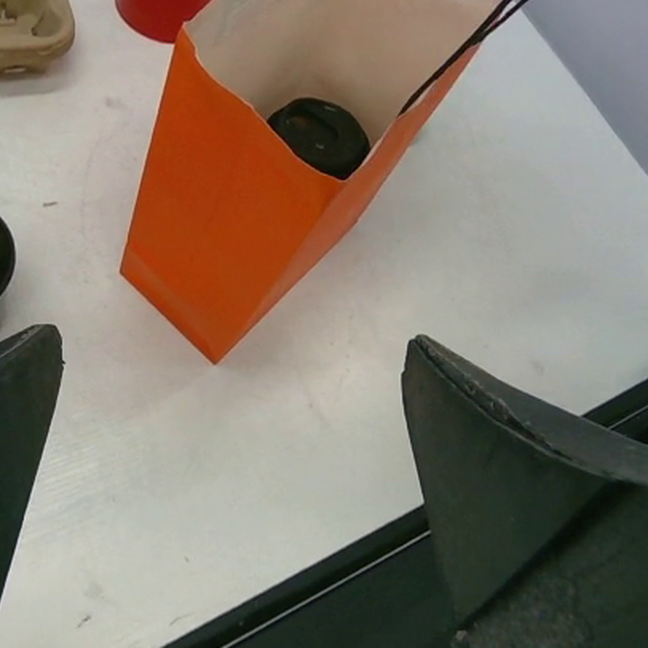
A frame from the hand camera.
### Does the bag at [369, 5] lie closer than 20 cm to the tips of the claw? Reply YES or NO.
NO

